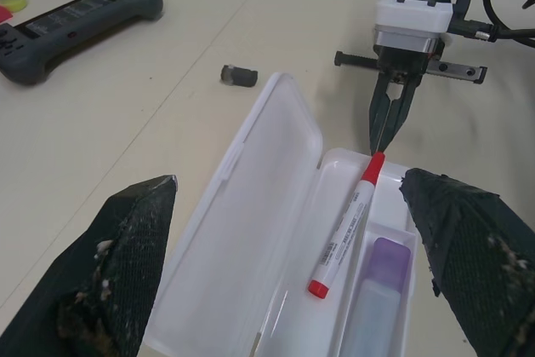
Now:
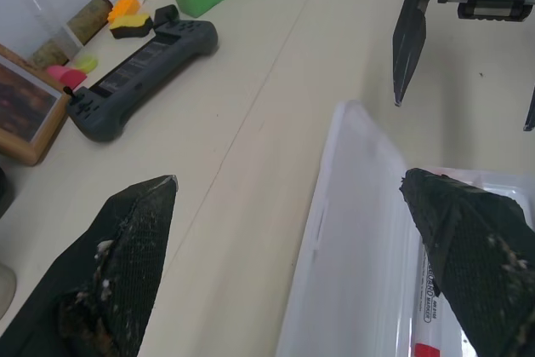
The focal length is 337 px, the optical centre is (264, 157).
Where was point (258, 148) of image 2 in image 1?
[188, 112]
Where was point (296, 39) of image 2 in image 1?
[239, 21]
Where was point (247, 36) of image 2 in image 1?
[192, 9]
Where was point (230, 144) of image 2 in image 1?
[160, 105]
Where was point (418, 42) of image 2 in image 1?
moved
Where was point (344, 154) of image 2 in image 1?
[260, 112]
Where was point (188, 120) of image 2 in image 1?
[121, 77]
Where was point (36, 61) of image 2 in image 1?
out of view
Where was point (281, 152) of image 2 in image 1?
[208, 119]
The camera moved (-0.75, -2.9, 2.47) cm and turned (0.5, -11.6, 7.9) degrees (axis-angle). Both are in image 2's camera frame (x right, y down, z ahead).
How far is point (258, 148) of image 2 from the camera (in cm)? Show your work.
In image 1: (188, 112)
Lens distortion: small
Without the rotation = (188, 112) rotated by (-0.5, 11.6, -7.9) degrees = (252, 122)
Disparity in y = 122 − 148 = -26 px
Pixels from centre = 122 − 157 = -35 px
Depth = (focal length × move down − pixels from centre × move ahead) / disparity = (337 × (-2.9) − (-35) × 2.47) / (-26) = (-977.3 − (-86.45)) / (-26) = -890.85 / (-26) = 34.3 cm
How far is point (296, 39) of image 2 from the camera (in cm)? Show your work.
In image 1: (239, 21)
Lens distortion: small
Without the rotation = (239, 21) rotated by (-0.5, 11.6, -7.9) degrees = (289, 24)
Disparity in y = 24 − 39 = -15 px
Pixels from centre = 24 − 157 = -133 px
Depth = (focal length × move down − pixels from centre × move ahead) / disparity = (337 × (-2.9) − (-133) × 2.47) / (-15) = (-977.3 − (-328.51)) / (-15) = -648.79 / (-15) = 43.3 cm
